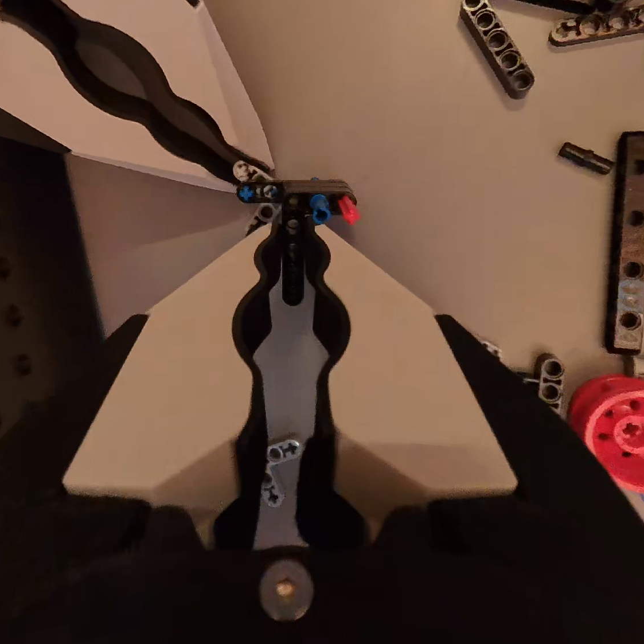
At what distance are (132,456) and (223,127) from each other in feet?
0.38

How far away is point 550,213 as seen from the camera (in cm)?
16.0

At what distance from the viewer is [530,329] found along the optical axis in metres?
0.17

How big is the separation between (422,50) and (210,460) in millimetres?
158

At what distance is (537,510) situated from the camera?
0.217 feet

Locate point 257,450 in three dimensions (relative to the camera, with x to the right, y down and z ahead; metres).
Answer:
(-0.011, 0.020, 0.077)

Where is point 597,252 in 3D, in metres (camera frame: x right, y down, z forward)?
(0.091, -0.024, 0.159)

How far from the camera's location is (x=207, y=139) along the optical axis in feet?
0.51

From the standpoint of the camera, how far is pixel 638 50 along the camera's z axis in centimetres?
14.6

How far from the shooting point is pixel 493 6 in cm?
15.3

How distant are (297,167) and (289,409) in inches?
3.84

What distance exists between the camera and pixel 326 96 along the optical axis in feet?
0.56

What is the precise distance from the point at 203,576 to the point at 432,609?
0.080 ft

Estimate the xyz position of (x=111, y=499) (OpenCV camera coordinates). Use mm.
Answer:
(-29, 23, 63)

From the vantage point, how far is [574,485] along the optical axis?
0.228 ft

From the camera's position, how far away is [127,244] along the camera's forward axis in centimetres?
19.8
